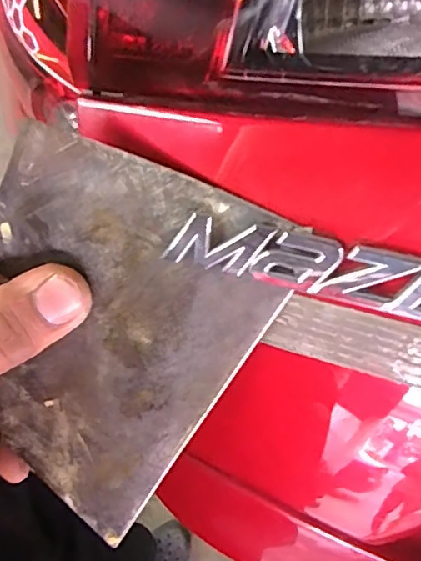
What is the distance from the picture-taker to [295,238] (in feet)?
0.570

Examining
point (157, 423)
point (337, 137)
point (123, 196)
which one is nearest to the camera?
point (337, 137)

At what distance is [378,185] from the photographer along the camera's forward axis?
0.537ft

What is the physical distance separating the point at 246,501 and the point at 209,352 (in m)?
0.081

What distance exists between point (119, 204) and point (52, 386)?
0.075m

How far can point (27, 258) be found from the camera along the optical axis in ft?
0.645

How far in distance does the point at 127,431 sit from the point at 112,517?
39mm

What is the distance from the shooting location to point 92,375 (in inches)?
8.19

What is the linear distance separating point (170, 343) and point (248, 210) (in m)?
0.054

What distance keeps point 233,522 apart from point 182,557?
1.149 meters

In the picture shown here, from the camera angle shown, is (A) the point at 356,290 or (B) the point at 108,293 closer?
(A) the point at 356,290

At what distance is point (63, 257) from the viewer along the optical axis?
0.195 m

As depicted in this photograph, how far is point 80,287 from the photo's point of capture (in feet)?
0.632

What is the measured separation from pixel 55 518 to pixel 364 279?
1.454ft

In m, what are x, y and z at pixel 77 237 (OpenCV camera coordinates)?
(-0.045, -0.014, 0.193)

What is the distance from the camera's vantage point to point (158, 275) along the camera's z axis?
0.633 feet

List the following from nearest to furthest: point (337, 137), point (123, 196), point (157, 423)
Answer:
point (337, 137), point (123, 196), point (157, 423)

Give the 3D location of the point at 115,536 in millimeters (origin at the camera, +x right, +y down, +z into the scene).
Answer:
(-38, 101, 220)

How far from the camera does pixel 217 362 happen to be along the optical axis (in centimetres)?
19.8

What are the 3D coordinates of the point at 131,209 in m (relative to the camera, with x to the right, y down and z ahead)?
(-0.026, -0.023, 0.187)

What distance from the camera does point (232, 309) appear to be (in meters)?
0.191

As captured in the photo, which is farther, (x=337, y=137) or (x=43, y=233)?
(x=43, y=233)
